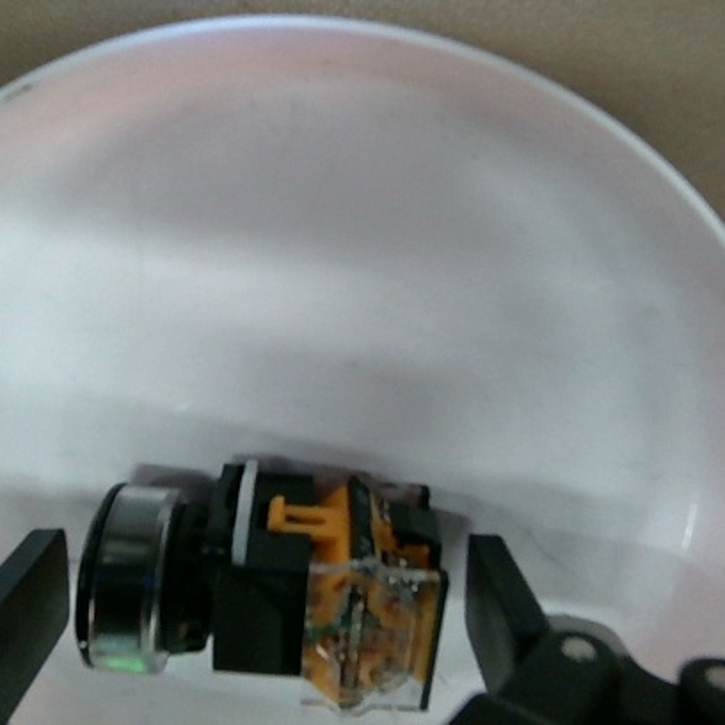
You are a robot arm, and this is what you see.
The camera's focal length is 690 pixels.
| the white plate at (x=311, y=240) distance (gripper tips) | 8 centimeters |
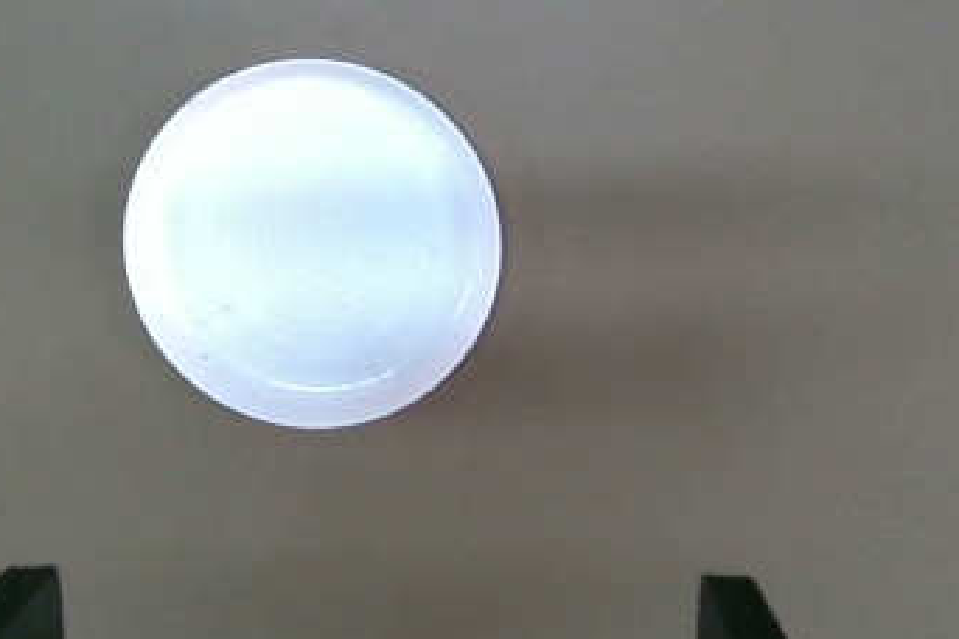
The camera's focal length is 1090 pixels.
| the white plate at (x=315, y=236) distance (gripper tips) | 39 centimeters |
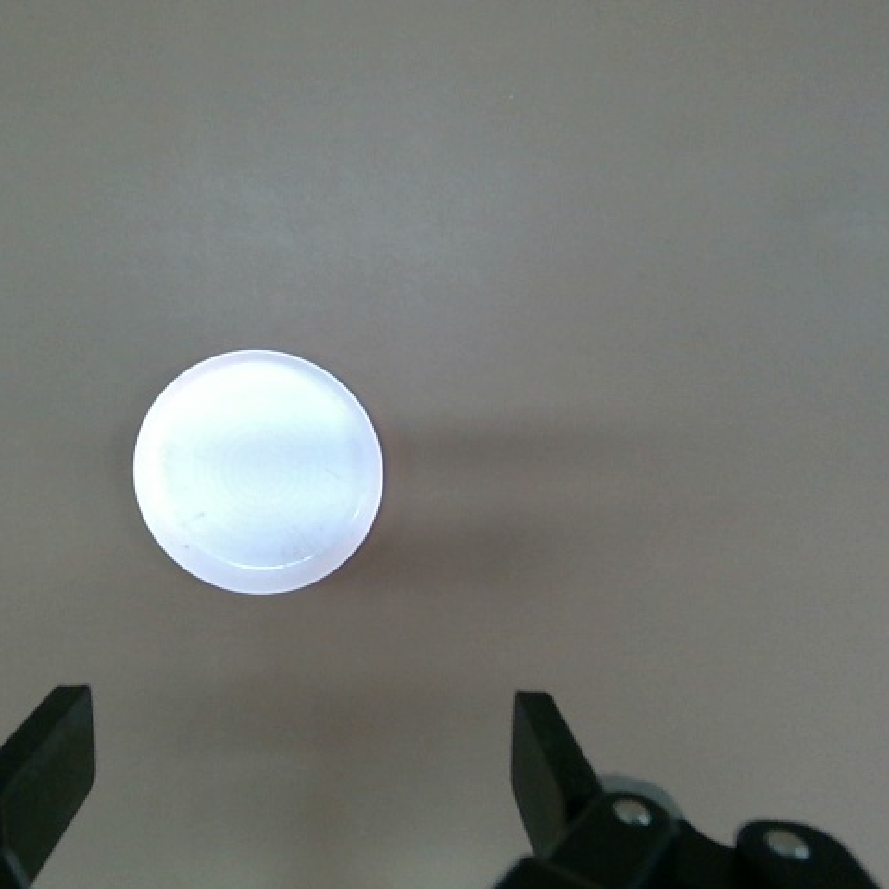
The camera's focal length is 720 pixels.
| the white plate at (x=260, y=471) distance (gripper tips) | 39 centimeters |
